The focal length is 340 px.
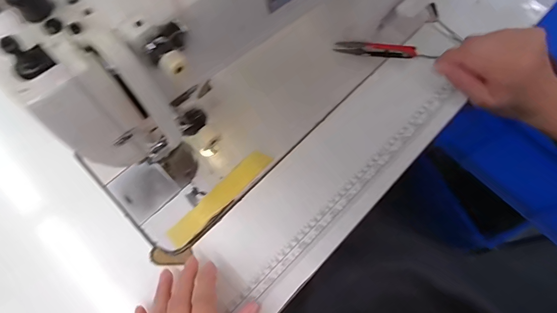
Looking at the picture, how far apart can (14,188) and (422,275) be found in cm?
57.1

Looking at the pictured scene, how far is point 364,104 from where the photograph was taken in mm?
432

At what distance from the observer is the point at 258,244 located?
0.367 meters

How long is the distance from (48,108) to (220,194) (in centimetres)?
21.6

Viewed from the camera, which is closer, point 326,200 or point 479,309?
point 326,200

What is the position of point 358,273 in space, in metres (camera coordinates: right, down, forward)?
(0.115, 0.168, 0.495)

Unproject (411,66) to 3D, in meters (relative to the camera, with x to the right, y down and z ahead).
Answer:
(0.173, -0.116, 0.444)

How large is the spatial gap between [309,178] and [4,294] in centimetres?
39.3

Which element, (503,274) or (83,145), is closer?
(83,145)

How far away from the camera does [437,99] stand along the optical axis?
42.9 centimetres

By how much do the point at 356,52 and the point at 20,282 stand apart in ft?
1.703

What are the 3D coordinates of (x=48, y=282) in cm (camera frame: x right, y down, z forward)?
(-30.3, 16.6, 45.2)

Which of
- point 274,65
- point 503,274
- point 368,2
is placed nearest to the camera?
point 368,2

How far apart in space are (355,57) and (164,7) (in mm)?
305

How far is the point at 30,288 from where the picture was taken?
1.430 feet

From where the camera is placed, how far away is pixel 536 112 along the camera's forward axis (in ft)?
1.113

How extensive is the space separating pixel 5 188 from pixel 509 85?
59.8 centimetres

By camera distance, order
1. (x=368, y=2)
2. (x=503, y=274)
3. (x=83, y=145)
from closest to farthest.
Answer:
(x=83, y=145), (x=368, y=2), (x=503, y=274)

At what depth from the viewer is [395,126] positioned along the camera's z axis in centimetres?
42.1

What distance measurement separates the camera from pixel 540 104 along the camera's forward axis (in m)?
0.331

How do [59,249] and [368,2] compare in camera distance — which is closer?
[368,2]

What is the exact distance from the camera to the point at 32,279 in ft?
1.445

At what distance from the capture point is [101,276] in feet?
1.622
